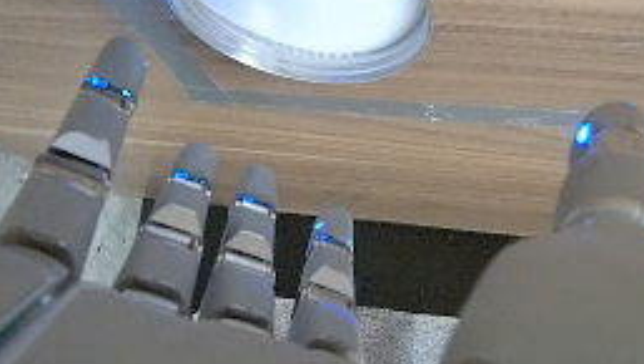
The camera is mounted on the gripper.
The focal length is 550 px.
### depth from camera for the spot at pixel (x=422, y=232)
approx. 49.5 centimetres

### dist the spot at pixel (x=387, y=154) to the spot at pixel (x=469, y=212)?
approx. 13.2 centimetres

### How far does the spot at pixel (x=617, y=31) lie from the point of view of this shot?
approx. 18.1 centimetres

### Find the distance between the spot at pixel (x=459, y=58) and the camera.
approx. 21.4 centimetres

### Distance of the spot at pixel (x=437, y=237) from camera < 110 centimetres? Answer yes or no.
yes

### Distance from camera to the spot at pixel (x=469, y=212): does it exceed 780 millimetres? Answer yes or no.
no

